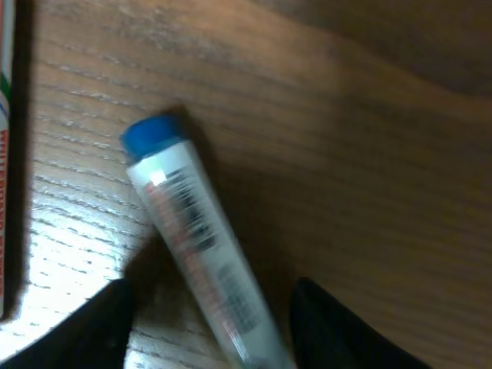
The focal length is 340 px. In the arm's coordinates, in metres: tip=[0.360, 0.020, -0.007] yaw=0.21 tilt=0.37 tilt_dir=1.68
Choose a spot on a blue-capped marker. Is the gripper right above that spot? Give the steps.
Blue-capped marker: pixel (166, 174)
Spot straight below the gripper: (208, 303)
Gap right in the image ≈ -0.011 m
Gap up in the image ≈ 0.037 m
Image right, in the arm's axes = (cos(yaw), sin(yaw)) = (cos(0.21), sin(0.21)) = (0.978, 0.208)
Image up, in the arm's axes = (-sin(yaw), cos(yaw)) = (-0.208, 0.978)
Move = gap right * image right + gap up * image up = -0.011 * (0.978, 0.208) + 0.037 * (-0.208, 0.978) = (-0.018, 0.034) m
New position = tip + move = (0.360, 0.020) + (-0.018, 0.034) = (0.342, 0.054) m
Distance to move = sqrt((-0.018)^2 + 0.034^2) = 0.038 m
Lined up (within 0.02 m)? 0.038 >= 0.02, so no
